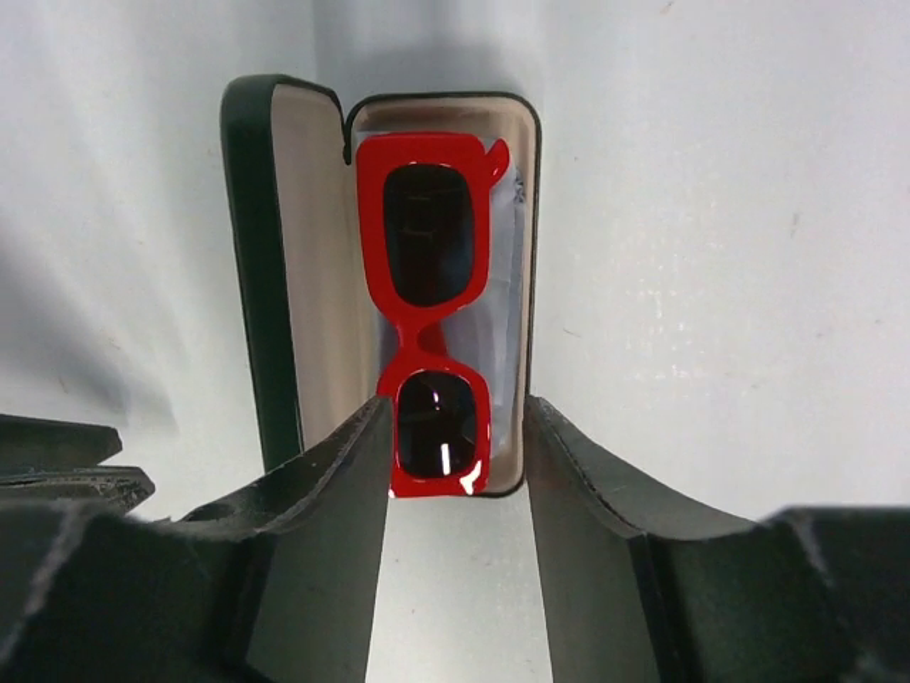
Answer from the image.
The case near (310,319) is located 55 millimeters from the end effector's fingertips.
